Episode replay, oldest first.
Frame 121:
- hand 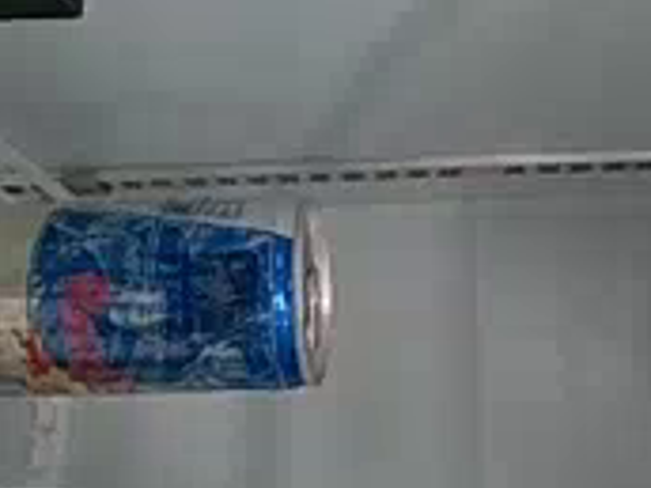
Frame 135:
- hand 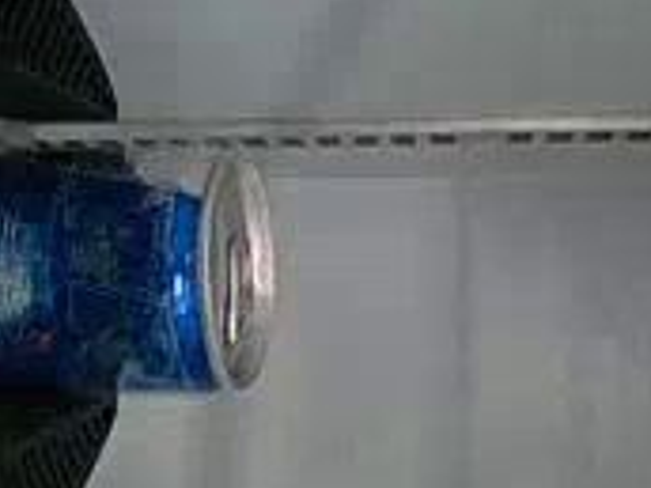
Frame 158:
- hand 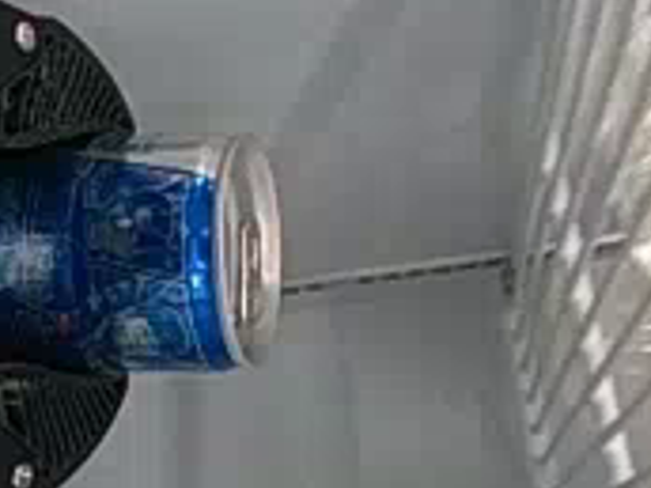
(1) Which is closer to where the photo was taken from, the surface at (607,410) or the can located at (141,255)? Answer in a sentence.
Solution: Of the surface at (607,410) and the can located at (141,255), the camera is closer to the can located at (141,255).
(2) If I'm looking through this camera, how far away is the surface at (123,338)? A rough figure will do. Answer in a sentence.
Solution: Along the camera's viewing axis, the surface at (123,338) is 15 cm out.
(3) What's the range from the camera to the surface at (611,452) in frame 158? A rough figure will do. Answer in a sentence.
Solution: Seen from the camera, the surface at (611,452) in frame 158 lies at a depth of 25 cm.
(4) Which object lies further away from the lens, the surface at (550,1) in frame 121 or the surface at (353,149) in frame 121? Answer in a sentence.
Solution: Of the surface at (550,1) in frame 121 and the surface at (353,149) in frame 121, the more distant from the viewpoint is the surface at (353,149) in frame 121.
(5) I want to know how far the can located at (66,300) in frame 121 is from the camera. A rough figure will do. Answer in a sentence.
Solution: Along the camera's viewing axis, the can located at (66,300) in frame 121 is 21 cm out.
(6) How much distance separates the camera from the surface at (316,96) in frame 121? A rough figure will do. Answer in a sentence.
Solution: The surface at (316,96) in frame 121 lies at roughly 30 cm from the camera.
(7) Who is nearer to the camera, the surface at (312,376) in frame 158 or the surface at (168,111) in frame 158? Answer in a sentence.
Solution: Between the surface at (312,376) in frame 158 and the surface at (168,111) in frame 158, the lens is nearest to the surface at (168,111) in frame 158.
